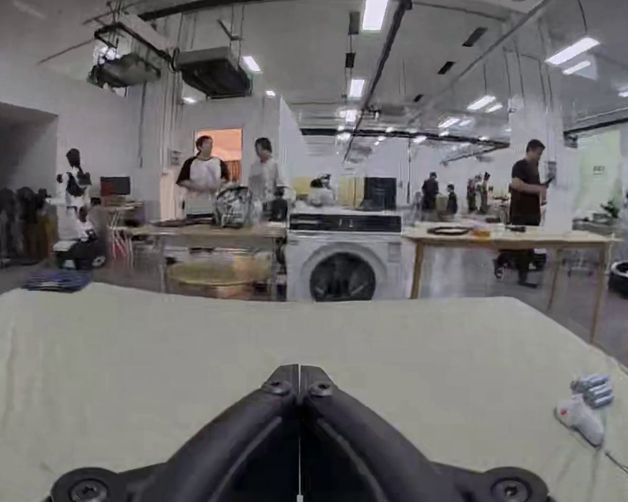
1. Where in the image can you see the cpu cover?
No cpu cover in view, so I can't say.
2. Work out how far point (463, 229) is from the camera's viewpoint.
Somewhere near 1.67 m.
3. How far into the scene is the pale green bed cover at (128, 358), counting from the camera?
Around 0.61 m.
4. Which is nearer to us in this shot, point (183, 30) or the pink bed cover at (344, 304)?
I'd need a view that shows the pink bed cover, and this one doesn't.
